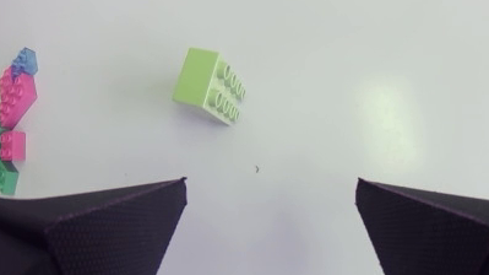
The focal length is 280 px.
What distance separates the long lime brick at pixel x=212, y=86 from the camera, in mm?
145 millimetres
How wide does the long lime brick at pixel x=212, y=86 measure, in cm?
2.9 centimetres
